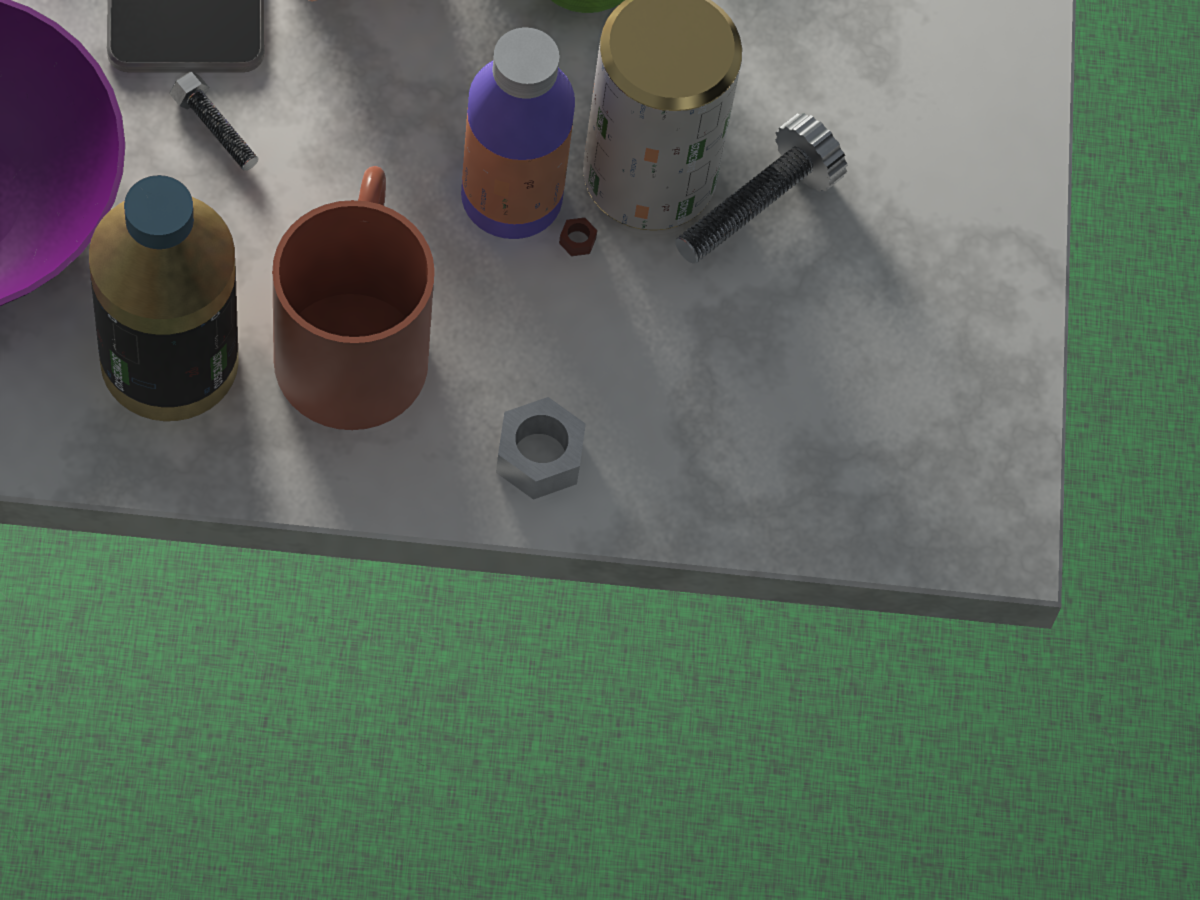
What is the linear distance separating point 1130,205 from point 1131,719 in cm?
42.3

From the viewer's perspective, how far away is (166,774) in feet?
8.403

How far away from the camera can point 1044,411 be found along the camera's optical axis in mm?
1766

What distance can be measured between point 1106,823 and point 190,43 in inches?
42.15

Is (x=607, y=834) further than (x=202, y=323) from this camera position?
Yes

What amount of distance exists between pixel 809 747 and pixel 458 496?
36.47 inches

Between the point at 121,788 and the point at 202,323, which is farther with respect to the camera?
the point at 121,788

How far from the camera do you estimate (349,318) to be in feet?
5.760

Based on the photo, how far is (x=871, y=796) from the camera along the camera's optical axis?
102.07 inches

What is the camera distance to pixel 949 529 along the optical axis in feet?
5.693

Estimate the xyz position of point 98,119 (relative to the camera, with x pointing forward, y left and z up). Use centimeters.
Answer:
(175.6, 23.9, 15.8)

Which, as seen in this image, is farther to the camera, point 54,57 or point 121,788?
point 121,788

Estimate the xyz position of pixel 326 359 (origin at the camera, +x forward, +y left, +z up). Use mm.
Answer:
(1672, 124, 41)

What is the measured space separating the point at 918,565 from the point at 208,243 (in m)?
0.366

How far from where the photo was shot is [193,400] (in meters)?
1.716

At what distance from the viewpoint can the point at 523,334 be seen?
1763 millimetres

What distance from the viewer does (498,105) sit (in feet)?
5.561
